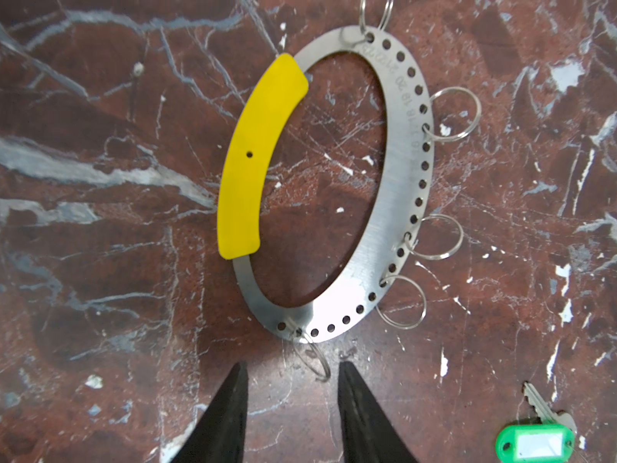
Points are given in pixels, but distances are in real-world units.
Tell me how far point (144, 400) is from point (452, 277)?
0.155 metres

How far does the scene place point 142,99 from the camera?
98mm

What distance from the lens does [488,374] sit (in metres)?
0.151

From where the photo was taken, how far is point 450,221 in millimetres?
137

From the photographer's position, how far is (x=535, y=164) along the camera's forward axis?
0.146 metres

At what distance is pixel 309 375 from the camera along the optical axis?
0.411 feet

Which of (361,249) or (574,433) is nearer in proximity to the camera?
(361,249)

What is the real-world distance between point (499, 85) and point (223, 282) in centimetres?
16.2

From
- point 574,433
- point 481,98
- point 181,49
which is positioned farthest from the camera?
point 574,433

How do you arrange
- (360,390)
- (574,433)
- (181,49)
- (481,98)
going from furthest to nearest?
(574,433) → (481,98) → (181,49) → (360,390)

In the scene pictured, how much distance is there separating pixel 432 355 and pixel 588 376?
4.39 inches

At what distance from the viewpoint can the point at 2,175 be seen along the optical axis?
3.50 inches

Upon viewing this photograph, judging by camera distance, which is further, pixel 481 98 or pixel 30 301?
pixel 481 98

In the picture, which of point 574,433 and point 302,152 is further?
point 574,433

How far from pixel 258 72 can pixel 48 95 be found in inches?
3.12

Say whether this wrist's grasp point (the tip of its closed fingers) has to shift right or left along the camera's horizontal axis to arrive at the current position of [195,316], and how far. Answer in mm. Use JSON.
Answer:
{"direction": "left", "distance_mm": 43}

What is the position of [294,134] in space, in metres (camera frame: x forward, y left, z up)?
(0.114, 0.006, 0.040)

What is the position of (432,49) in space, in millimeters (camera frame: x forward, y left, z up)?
(126, -58, 80)

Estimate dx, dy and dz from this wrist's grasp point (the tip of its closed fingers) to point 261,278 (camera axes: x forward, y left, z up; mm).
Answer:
(22, 15, 31)

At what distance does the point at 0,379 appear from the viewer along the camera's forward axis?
94mm

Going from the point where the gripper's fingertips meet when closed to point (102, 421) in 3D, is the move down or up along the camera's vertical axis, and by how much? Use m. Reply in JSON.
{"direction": "down", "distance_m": 0.024}

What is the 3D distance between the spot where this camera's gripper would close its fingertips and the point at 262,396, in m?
0.037

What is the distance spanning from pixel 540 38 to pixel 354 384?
0.182 meters

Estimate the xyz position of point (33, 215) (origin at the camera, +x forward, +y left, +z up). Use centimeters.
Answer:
(9.2, 10.5, 0.6)

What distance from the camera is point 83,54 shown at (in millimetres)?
92

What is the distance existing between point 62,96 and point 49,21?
0.081ft

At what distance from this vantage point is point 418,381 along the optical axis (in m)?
0.140
